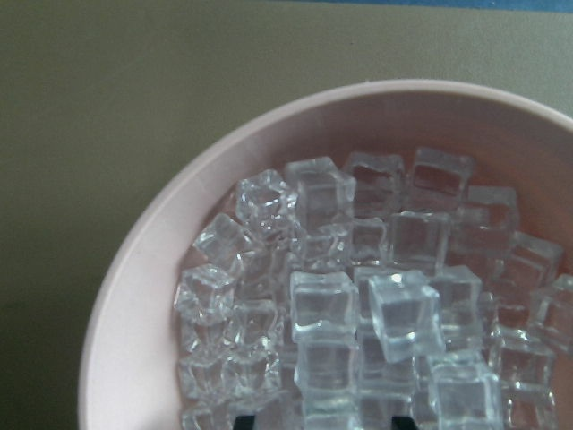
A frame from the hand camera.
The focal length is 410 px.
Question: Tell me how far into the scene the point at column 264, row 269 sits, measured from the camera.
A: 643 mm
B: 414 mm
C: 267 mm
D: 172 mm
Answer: D

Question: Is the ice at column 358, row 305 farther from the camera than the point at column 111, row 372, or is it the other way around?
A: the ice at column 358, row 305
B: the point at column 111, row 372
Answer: A

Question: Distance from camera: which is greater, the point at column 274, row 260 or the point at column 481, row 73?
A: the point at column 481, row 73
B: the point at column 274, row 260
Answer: A

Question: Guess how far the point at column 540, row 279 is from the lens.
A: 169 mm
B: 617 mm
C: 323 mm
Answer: A

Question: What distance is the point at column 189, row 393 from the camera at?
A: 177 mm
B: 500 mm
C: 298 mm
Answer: A

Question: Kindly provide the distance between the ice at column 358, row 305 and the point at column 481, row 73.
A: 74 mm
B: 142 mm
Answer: B

